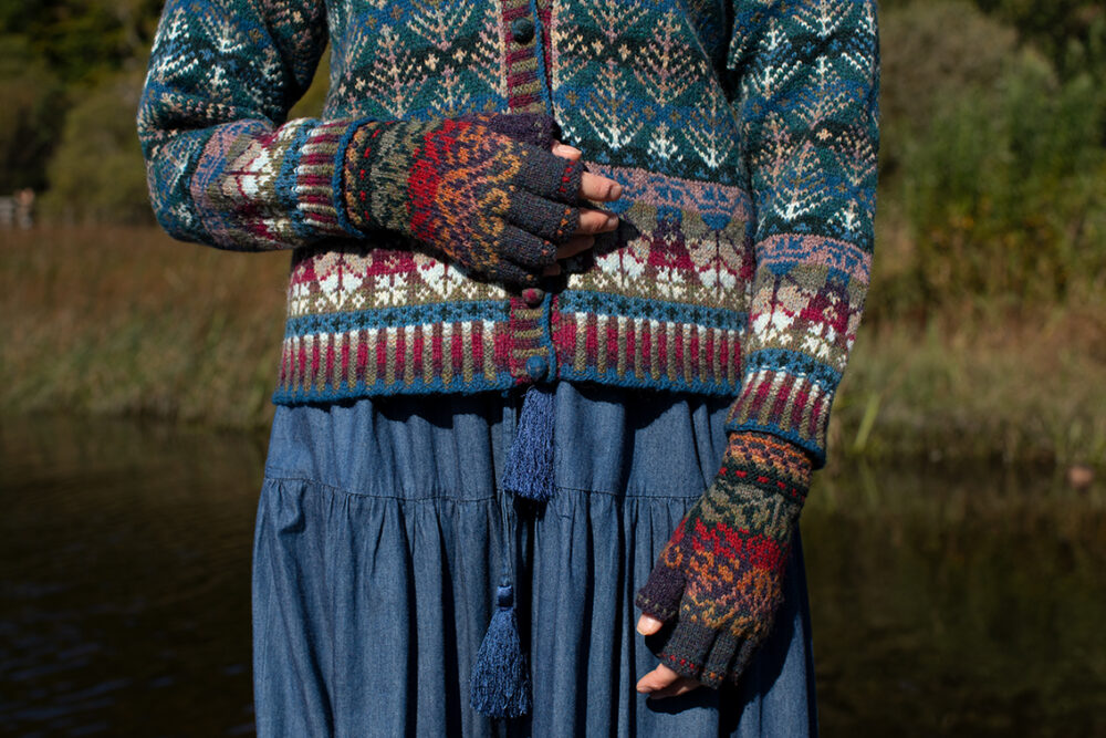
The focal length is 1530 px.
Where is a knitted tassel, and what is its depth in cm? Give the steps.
Pixel: (501, 665)
Edges: (499, 716), (505, 584)
Span in pixels = sqrt((505 - 499)^2 + (716 - 584)^2) = 132 px
Actual span ≈ 10.4 cm
Depth = focal length * actual span / span in pixels = 1530 * 10.4 / 132 = 120.5 cm
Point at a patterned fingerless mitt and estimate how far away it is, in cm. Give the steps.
Pixel: (729, 559)
Edges: (685, 674), (775, 437)
Span in pixels = sqrt((775 - 685)^2 + (674 - 437)^2) = 254 px
Actual span ≈ 19.4 cm
Depth = focal length * actual span / span in pixels = 1530 * 19.4 / 254 = 116.9 cm
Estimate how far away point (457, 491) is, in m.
1.232
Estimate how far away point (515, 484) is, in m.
1.204
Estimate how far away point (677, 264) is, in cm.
124.2
